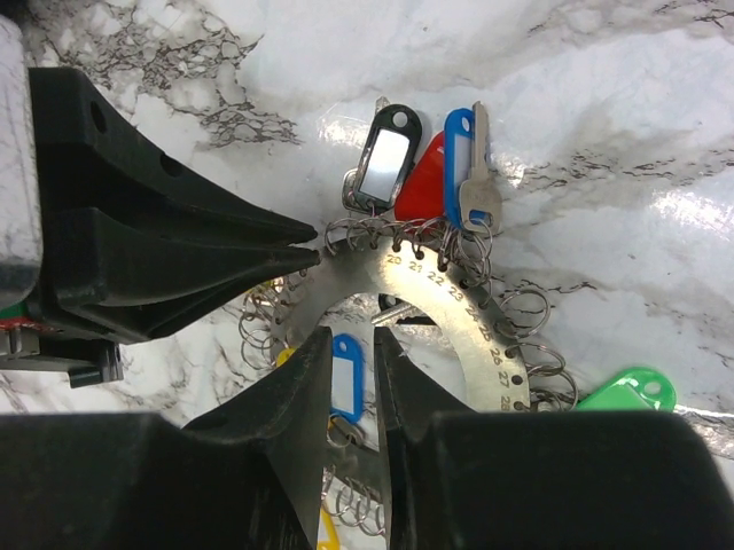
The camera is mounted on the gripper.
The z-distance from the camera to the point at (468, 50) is 0.18 metres.
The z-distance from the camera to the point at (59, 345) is 0.15 metres.
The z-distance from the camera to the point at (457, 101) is 0.19 metres.
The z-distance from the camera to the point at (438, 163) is 0.19 metres.
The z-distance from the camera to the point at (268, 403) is 0.08 metres.
